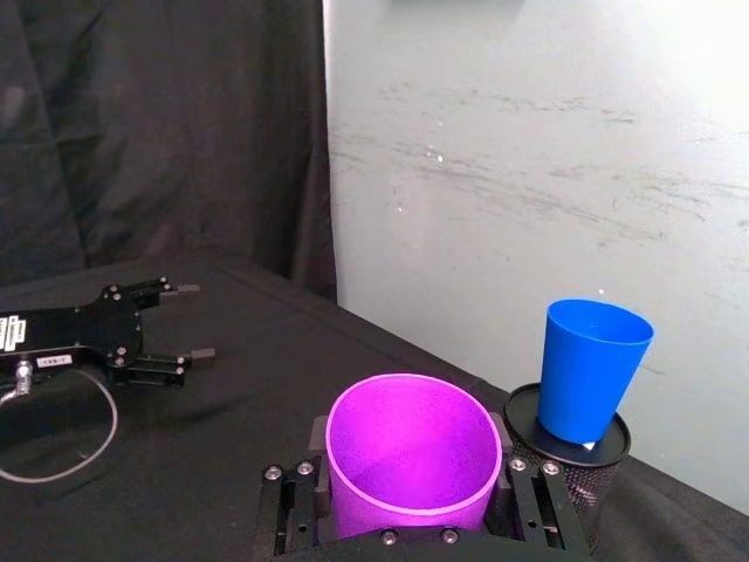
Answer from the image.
Looking at this picture, how long is the blue cup seen at (597, 342) (metres)?
Roughly 0.095 m.
Based on this photo, what's the distance between the blue cup seen at (597, 342) and the purple cup seen at (414, 450) (metres)?
Roughly 0.153 m.
Which is closer to the camera if you compare the black cloth seen at (170, 494) and the purple cup seen at (414, 450)?
The purple cup.
